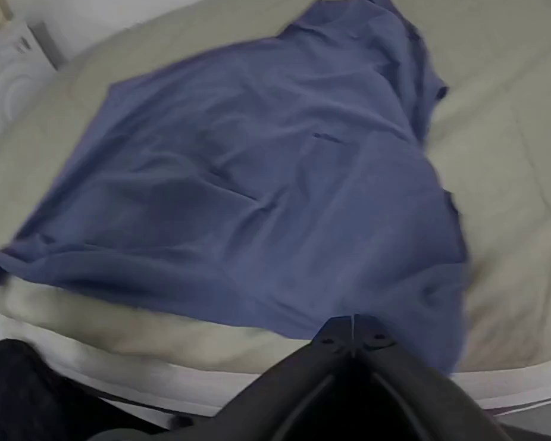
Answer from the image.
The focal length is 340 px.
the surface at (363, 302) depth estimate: 20.3 cm
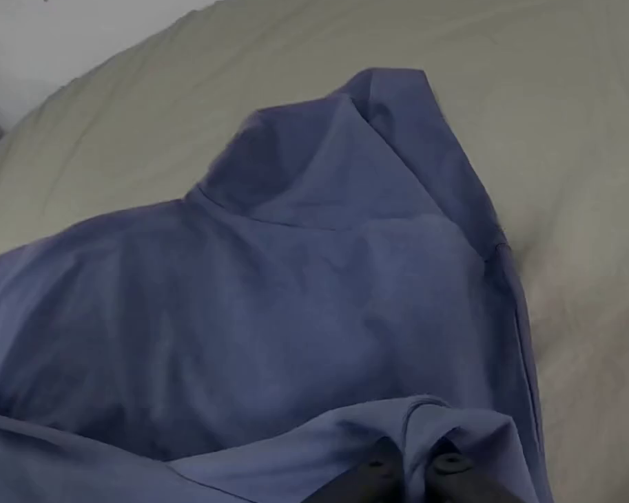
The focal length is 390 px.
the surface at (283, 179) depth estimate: 24.0 cm
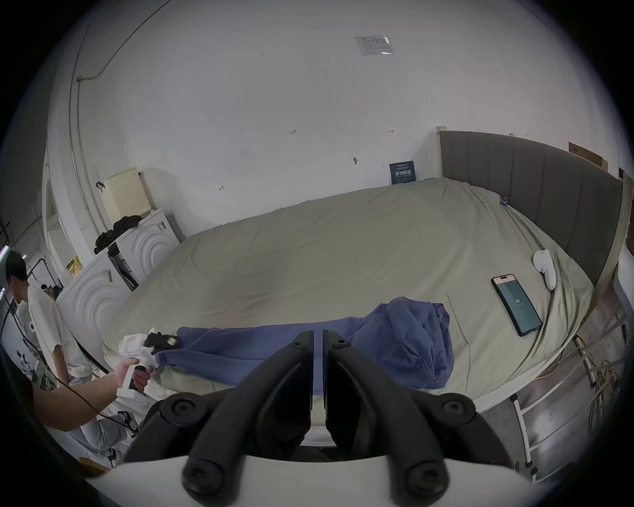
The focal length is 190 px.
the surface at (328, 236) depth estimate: 68.8 cm
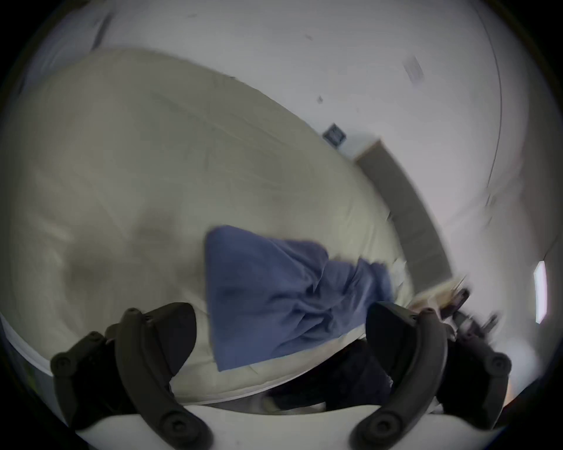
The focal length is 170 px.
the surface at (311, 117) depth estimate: 101.3 cm
